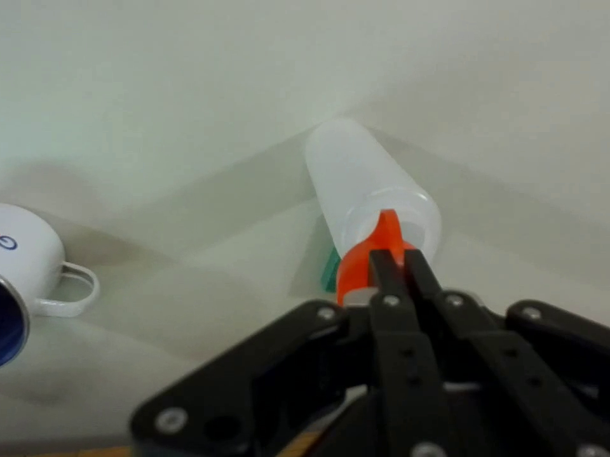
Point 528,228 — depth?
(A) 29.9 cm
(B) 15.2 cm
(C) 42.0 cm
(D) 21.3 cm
C
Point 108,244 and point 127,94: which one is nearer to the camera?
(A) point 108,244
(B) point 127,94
B
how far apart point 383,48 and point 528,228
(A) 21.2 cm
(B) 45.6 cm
A
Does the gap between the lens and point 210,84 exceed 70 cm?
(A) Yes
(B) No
B
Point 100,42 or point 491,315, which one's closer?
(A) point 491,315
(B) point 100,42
A
